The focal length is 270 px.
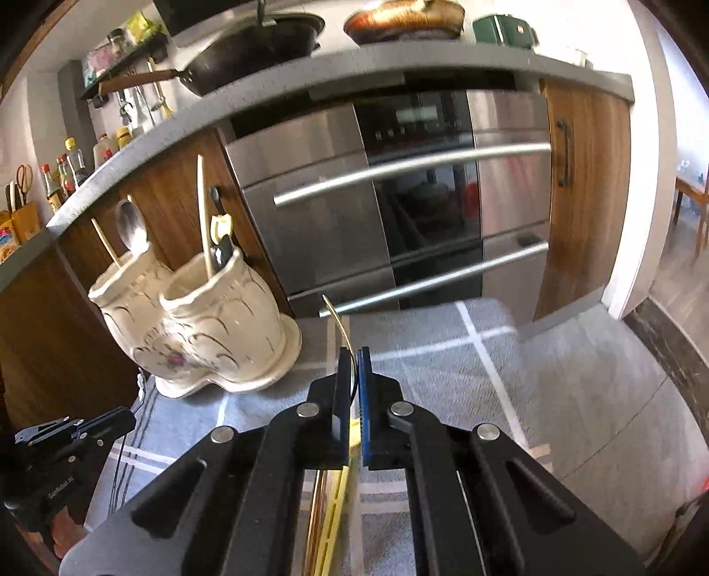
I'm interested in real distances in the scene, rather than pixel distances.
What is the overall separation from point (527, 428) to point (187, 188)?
0.509m

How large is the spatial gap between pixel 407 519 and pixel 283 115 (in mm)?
551

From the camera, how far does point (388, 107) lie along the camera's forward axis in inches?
13.35

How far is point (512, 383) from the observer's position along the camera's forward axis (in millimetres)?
175

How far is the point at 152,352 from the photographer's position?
0.614 feet

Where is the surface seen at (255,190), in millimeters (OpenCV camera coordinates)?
(-146, -154, 381)

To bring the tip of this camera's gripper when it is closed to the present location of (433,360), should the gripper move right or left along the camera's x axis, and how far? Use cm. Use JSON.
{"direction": "right", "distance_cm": 6.7}

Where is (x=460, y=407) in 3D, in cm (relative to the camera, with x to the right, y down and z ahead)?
(8.0, 8.6, 17.6)

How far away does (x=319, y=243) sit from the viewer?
0.451m

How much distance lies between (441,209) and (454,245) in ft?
0.266

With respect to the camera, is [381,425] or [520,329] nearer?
[381,425]

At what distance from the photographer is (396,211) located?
17.23 inches

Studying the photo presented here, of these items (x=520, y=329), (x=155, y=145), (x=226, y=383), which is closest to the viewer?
(x=226, y=383)

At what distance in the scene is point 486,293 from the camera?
565 mm

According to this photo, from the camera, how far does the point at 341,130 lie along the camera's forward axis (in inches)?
13.80

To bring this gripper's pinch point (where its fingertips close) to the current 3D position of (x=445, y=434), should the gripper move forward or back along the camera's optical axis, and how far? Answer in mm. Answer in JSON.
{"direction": "back", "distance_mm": 64}

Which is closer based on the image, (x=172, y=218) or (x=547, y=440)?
(x=547, y=440)

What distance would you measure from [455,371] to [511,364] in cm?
4.8

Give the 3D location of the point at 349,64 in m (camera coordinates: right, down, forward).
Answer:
(-0.002, -0.301, 0.272)

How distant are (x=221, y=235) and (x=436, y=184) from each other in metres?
0.352

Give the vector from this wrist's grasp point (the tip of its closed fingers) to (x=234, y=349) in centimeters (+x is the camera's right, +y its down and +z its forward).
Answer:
(-8.9, 0.8, 6.0)

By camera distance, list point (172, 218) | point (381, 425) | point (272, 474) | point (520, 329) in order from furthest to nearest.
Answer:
point (520, 329) → point (172, 218) → point (381, 425) → point (272, 474)

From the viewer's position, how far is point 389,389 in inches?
3.63

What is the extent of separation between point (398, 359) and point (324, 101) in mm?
449

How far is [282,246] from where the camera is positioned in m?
0.442

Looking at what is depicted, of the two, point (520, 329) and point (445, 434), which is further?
point (520, 329)

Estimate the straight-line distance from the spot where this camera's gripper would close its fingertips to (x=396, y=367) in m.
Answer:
0.103
